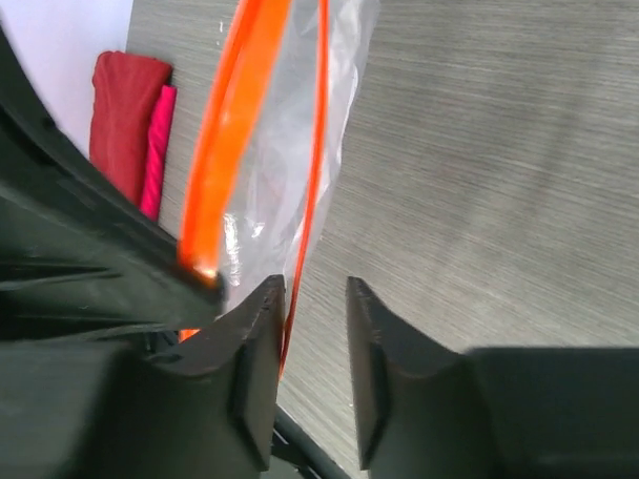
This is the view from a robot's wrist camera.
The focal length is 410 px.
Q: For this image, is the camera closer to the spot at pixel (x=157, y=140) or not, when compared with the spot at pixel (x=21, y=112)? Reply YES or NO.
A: NO
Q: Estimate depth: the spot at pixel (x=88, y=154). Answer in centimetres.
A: 69.5
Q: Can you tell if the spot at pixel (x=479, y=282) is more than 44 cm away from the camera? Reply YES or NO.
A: NO
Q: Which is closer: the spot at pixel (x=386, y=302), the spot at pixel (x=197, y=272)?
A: spot at pixel (x=197, y=272)
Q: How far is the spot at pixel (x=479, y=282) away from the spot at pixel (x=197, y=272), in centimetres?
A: 19.9
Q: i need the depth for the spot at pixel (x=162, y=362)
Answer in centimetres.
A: 7.2
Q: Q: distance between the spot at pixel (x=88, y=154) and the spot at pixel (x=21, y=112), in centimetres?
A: 65.5
